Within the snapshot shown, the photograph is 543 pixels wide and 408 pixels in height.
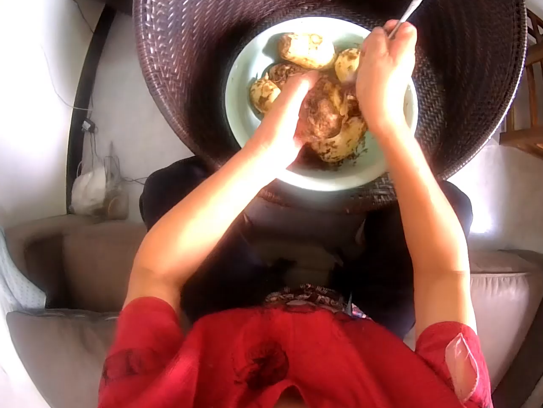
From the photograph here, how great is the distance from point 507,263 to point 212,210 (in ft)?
2.683

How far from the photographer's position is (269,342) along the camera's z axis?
0.876 feet

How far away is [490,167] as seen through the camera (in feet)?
2.524

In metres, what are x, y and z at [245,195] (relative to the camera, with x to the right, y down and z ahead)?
(-0.031, -0.011, 0.318)

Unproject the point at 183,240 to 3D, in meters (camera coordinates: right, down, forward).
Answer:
(-0.106, 0.042, 0.297)

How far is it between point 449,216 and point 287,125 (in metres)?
0.226

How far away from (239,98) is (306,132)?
137mm

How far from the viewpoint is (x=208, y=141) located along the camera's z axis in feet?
1.381

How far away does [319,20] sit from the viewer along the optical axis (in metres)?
0.344

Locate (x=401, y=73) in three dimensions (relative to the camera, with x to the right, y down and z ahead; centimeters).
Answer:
(13.1, -13.8, 22.3)

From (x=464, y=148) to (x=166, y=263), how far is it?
0.511 meters

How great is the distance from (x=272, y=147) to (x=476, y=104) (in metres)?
0.397

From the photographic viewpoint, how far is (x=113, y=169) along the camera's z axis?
33.58 inches

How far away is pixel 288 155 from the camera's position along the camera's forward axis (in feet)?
1.053

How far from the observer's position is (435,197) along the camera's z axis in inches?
10.24

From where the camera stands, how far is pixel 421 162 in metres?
0.259

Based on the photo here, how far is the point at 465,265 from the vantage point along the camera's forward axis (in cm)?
26.8
